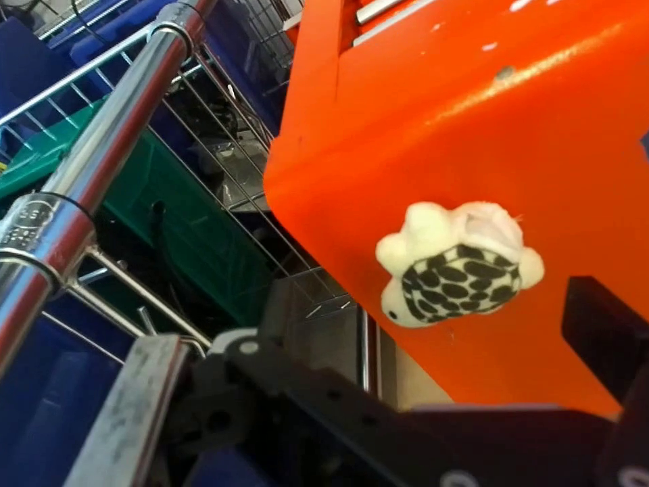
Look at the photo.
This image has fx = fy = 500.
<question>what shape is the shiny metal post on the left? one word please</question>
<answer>cylindrical</answer>
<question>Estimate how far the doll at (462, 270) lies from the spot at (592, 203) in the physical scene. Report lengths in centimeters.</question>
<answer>5.2 cm</answer>
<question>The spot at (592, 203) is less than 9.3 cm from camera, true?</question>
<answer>no</answer>
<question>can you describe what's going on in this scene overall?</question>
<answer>a small white plush toy with a black-spotted back is sitting on a bright orange plastic surface. to the left there's a chrome wire shelf holding blue and green bins, and dark gripper parts show along the bottom and right edges.</answer>
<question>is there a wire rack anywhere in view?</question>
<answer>yes, there's a metal wire rack on the left side.</answer>
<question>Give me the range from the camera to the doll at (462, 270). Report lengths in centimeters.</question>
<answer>18.3 cm</answer>
